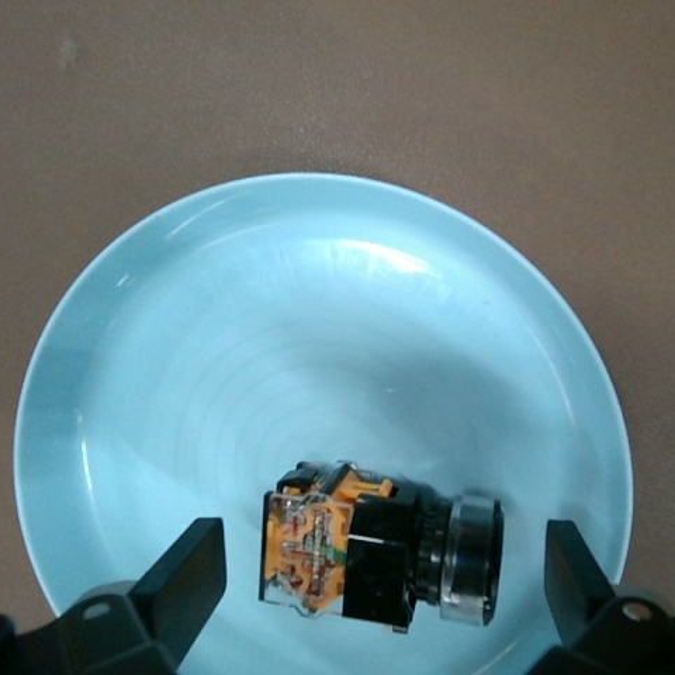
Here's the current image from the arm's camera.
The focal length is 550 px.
relative position of the blue plate located at x=318, y=324 wrt fingertips in gripper coords
(Unit: m)
Answer: 0.02 to the left / 0.07 up / 0.01 forward
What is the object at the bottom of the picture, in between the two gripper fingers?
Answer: It looks like a push-button switch with a black body, a clear and orange block at one end and a silver ring at the other.
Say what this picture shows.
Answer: A robot gripper is open around a small black and orange electrical part resting on a light blue plate.
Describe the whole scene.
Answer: A shiny, round, light blue plate sits on a plain brown surface. A small black, orange and silver component lies on its side on the plate, and two black gripper fingers reach in from the bottom corners on either side of it. Nothing else is on the plate.
